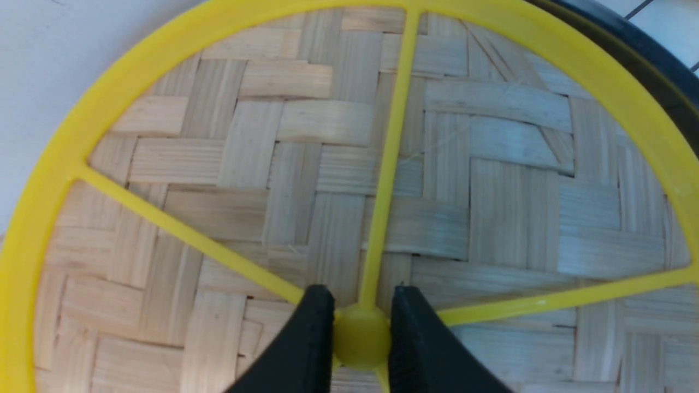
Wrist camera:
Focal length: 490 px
[request] Say the depth of the surface at (108, 128). Tell me briefly.
[reply] The camera is 5.2 inches from the surface at (108, 128).
[request] Say the depth of the surface at (268, 293). Tell me briefly.
[reply] The camera is 4.6 inches from the surface at (268, 293).
[request] Say the depth of the surface at (669, 289). Tell me briefly.
[reply] The camera is 4.9 inches from the surface at (669, 289).
